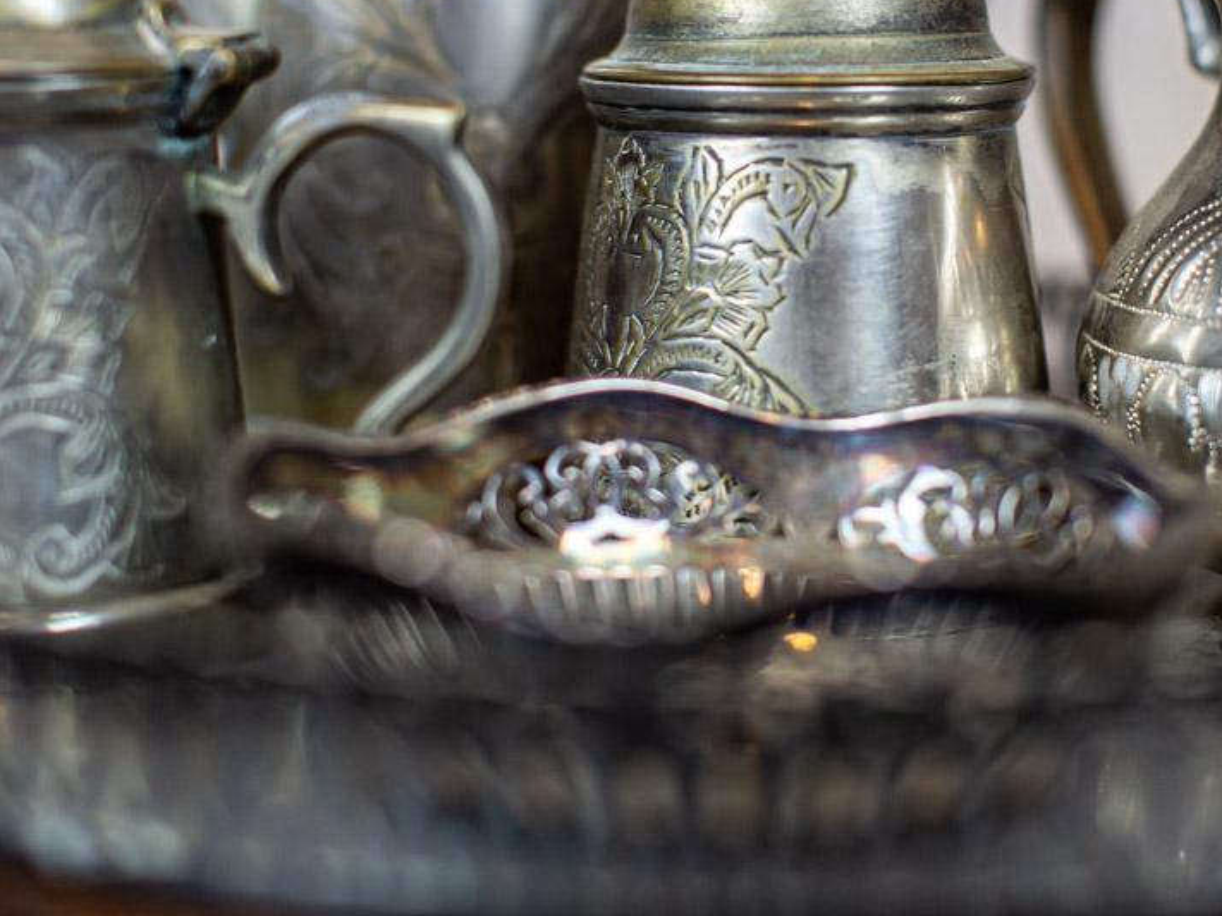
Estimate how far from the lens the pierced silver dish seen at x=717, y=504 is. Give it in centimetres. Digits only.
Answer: 56.1
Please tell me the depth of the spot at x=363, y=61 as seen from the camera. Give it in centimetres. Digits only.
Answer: 66.5
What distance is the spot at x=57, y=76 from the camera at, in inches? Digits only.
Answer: 22.2
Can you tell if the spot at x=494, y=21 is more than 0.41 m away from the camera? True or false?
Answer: true
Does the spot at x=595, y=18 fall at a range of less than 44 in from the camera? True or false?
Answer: true
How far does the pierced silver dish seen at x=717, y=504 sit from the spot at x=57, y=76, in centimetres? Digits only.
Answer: 12.5
